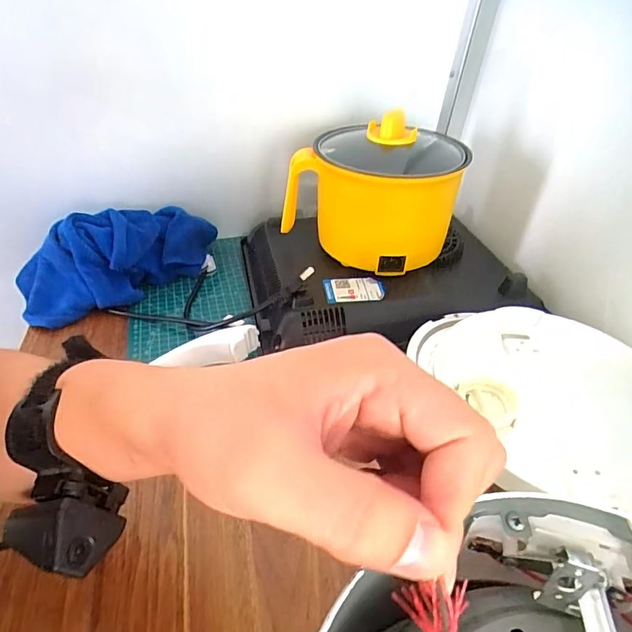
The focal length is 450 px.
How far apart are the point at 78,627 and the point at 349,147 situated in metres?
0.504

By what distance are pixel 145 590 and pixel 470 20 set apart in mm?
690

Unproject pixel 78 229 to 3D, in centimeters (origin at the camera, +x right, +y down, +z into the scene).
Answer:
(-27.8, -10.2, 52.7)

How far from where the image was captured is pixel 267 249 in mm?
622

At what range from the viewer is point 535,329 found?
0.458 meters

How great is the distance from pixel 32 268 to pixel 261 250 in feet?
0.931

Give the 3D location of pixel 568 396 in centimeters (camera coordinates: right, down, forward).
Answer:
(22.2, 7.1, 39.6)

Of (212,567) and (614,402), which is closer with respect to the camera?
(212,567)

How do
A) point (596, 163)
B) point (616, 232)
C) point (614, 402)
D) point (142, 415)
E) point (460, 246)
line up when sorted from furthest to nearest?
point (596, 163) > point (460, 246) > point (616, 232) > point (614, 402) > point (142, 415)

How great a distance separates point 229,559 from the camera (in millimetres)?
324

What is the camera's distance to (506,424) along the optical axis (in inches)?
14.56

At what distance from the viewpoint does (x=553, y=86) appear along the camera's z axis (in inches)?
23.70

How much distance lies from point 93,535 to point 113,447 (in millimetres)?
46

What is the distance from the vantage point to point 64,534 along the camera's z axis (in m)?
0.203

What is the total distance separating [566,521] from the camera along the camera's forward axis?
0.205m

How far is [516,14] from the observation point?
536 mm

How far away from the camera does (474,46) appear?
590mm

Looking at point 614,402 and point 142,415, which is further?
point 614,402

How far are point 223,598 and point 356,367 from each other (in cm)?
24.5

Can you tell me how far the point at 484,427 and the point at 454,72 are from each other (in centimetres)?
60.7

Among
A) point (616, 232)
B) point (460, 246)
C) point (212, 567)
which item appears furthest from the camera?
point (460, 246)

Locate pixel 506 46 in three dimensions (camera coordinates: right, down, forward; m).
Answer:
(0.238, -0.337, 0.563)
